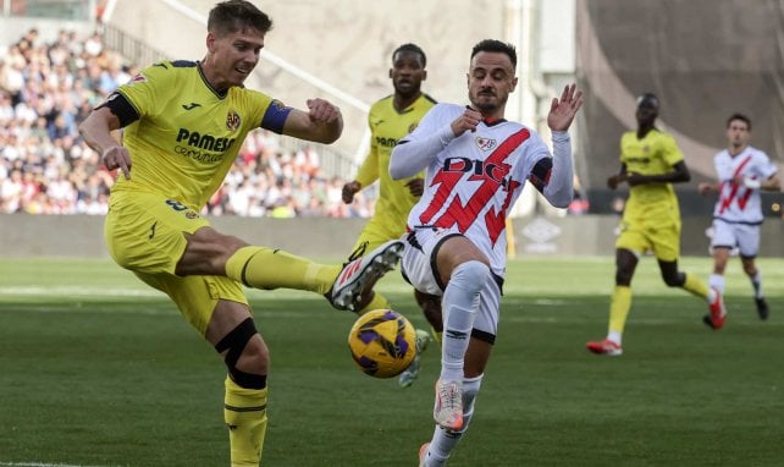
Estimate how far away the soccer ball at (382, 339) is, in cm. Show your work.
Opposite edges: (347, 344), (416, 344)
Physical size ≈ 30.0 cm
Size in pixels = 416 - 347 = 69 px
Focal length ≈ 3420 px
Distance from the camera = focal length * physical size / size in pixels = 3420 * 30.0 / 69 = 1487.0 cm
